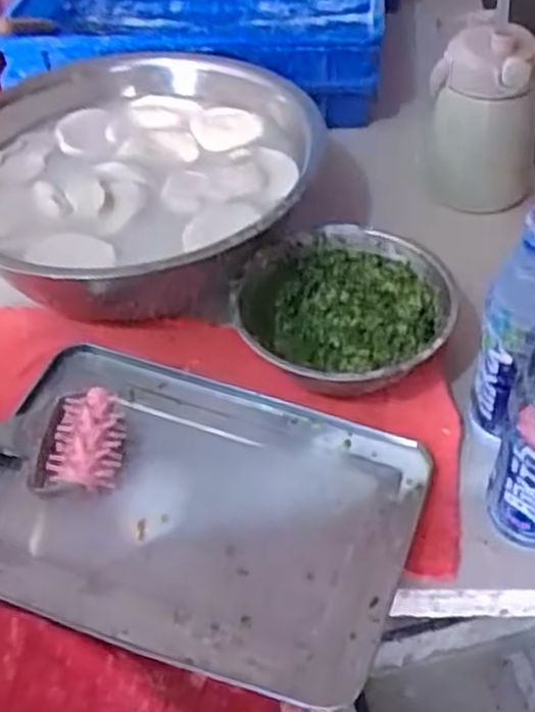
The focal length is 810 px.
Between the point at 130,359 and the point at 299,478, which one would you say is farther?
the point at 130,359

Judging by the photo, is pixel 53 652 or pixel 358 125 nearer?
pixel 53 652

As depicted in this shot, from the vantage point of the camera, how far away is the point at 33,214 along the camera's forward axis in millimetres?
802

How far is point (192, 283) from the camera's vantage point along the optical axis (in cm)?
70.3

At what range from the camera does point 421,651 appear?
796 millimetres

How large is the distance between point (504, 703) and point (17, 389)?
0.559 m

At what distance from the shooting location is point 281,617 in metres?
0.556

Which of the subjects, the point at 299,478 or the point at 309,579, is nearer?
the point at 309,579

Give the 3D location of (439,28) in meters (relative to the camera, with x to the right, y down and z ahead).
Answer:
(0.179, -0.342, 0.836)

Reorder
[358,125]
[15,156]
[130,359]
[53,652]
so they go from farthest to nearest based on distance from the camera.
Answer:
[358,125] → [15,156] → [130,359] → [53,652]

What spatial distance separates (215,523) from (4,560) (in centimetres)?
16.0

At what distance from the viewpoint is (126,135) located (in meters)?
0.873

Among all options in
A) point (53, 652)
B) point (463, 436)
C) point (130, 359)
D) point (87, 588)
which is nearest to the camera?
point (53, 652)

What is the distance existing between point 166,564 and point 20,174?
465 millimetres

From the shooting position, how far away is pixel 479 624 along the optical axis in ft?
2.577

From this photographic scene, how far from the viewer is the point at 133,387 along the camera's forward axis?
70.6cm

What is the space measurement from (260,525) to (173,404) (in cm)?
14.3

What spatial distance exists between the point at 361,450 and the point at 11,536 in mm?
281

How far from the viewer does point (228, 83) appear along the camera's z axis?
3.002 feet

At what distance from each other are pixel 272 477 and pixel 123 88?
1.677 feet

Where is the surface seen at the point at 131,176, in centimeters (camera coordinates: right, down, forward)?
(-13.8, -18.2, 82.1)

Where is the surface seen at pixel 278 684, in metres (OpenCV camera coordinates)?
(0.007, 0.210, 0.516)

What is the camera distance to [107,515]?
632 mm
